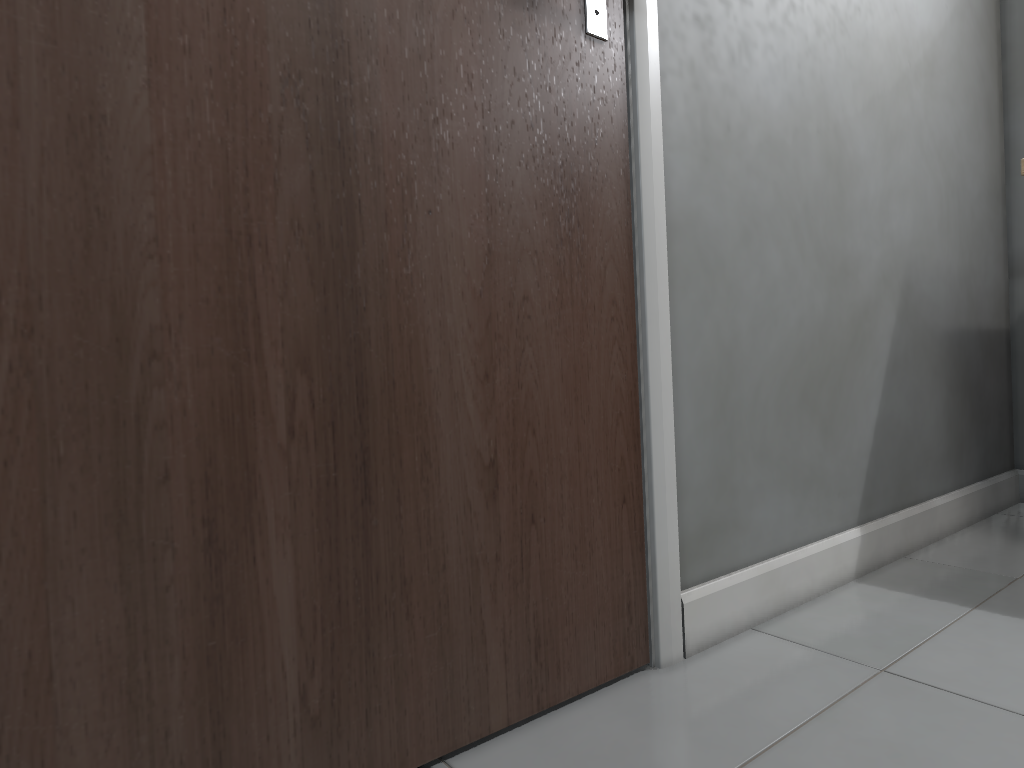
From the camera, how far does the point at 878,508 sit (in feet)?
4.73

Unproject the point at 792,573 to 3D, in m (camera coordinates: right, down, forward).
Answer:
(0.516, 0.349, 1.201)

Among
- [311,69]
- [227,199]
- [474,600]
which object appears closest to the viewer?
[227,199]

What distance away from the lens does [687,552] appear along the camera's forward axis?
1042 mm

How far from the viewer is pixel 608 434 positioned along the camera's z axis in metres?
0.94

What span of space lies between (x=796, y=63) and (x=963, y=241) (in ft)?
2.85

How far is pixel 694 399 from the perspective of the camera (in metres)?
1.06

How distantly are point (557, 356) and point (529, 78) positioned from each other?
14.53 inches

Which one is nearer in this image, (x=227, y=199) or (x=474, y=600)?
(x=227, y=199)

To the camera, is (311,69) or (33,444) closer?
(33,444)

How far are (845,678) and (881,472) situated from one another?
2.182ft

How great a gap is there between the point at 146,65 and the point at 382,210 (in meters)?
0.25

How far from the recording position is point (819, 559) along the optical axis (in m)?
1.26

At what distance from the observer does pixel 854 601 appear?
4.021 ft

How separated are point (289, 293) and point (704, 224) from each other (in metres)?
0.71

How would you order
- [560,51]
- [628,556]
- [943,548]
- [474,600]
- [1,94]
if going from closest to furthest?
1. [1,94]
2. [474,600]
3. [560,51]
4. [628,556]
5. [943,548]

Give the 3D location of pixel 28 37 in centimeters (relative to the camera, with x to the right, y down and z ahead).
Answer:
(-40.0, -28.7, 54.0)

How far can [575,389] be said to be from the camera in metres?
0.90

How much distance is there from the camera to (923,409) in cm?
159.2

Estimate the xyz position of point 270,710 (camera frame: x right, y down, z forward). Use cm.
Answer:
(-24.1, 32.5, 65.0)

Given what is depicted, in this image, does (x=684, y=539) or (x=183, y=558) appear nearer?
(x=183, y=558)

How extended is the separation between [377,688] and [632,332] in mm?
586

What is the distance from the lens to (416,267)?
0.76 meters
